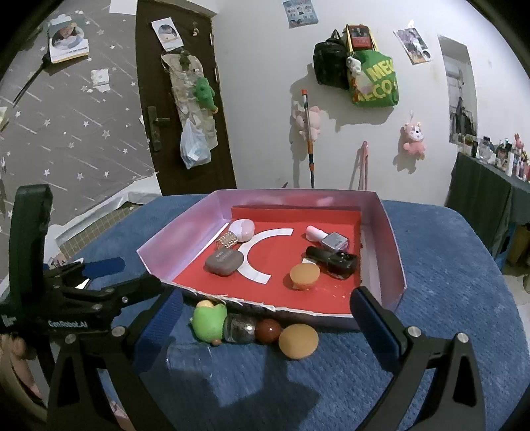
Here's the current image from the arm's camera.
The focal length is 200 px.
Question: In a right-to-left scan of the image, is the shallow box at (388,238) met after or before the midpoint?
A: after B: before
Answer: B

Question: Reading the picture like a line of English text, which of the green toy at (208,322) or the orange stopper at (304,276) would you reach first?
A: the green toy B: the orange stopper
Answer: A

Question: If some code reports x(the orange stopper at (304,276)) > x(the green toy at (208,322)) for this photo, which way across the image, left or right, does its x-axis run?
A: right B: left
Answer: A

